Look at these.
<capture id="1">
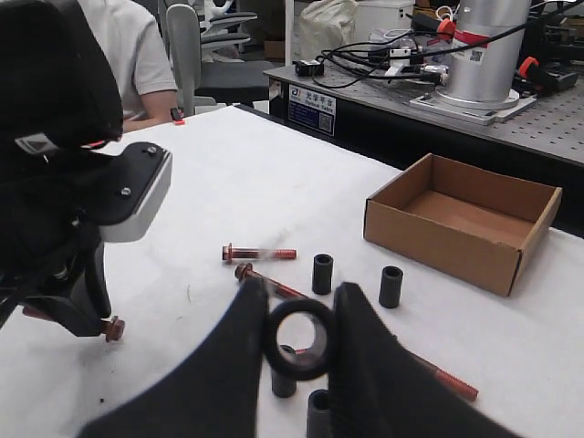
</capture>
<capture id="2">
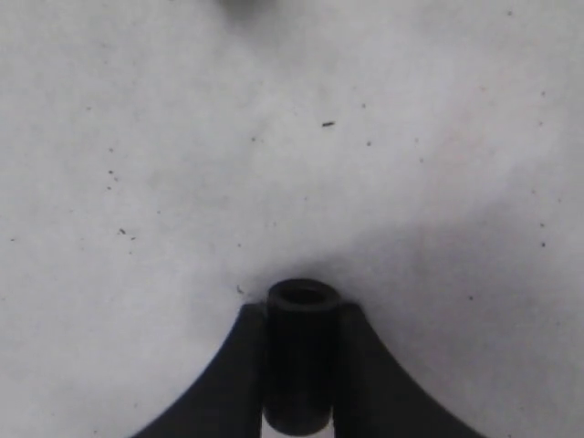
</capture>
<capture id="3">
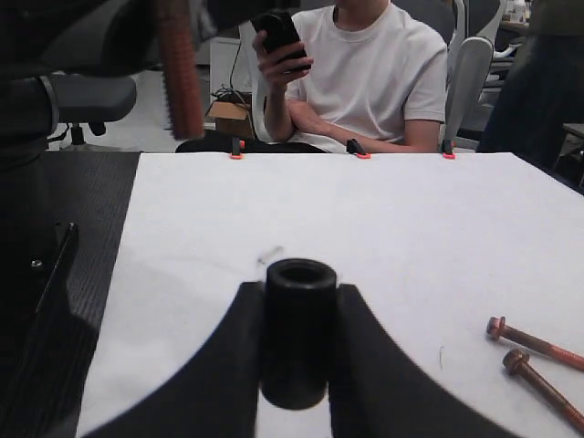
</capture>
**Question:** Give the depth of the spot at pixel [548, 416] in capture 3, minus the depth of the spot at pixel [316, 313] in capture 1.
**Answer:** 7.0 inches.

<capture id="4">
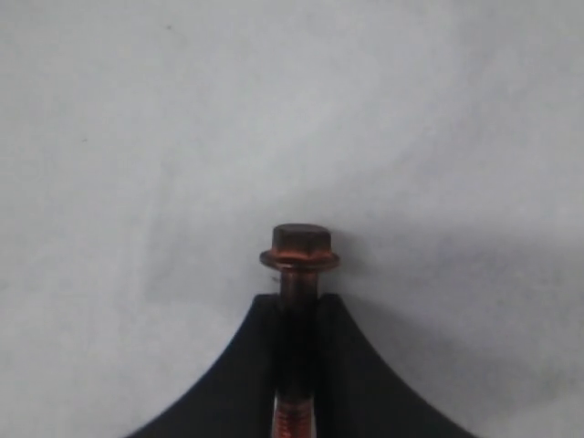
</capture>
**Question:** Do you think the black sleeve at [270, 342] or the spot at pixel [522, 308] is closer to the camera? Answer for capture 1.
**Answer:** The black sleeve at [270, 342].

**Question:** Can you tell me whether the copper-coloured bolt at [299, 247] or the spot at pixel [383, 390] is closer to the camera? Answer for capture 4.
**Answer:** The spot at pixel [383, 390].

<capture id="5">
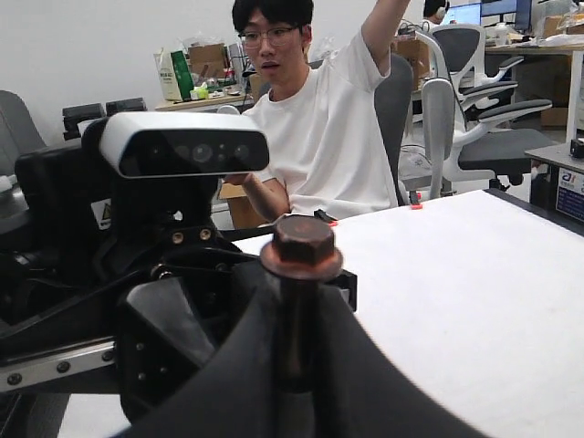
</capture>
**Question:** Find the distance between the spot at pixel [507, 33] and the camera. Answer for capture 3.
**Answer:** 138.0 inches.

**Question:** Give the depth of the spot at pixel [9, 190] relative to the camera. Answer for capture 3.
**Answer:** 12.5 inches.

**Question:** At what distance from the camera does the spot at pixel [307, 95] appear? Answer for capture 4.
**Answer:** 4.5 inches.

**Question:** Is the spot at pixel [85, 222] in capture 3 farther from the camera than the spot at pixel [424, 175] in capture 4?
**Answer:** Yes.

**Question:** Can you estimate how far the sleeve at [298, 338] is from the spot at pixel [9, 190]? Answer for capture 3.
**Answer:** 11.7 inches.

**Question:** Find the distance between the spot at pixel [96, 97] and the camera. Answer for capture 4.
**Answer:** 4.6 inches.

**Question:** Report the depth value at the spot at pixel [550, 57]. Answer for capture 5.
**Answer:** 136.2 inches.

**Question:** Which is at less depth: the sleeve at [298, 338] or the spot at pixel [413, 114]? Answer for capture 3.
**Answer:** The sleeve at [298, 338].

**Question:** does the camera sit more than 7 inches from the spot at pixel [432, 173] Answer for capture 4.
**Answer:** No.

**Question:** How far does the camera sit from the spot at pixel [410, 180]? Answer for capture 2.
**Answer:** 3.8 inches.

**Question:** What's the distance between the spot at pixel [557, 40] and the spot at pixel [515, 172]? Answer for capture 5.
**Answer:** 76.2 inches.

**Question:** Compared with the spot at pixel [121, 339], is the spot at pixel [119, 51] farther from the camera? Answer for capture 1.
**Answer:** Yes.

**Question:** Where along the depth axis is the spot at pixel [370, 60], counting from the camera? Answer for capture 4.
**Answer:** 4.4 inches.

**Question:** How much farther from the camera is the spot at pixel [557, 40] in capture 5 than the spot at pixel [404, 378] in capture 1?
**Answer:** 119.8 inches.

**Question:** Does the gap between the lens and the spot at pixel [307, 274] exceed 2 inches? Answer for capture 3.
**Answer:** Yes.

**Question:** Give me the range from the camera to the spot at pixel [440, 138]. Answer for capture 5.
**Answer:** 43.4 inches.

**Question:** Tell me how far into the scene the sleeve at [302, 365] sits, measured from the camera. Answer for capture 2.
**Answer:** 3.9 inches.

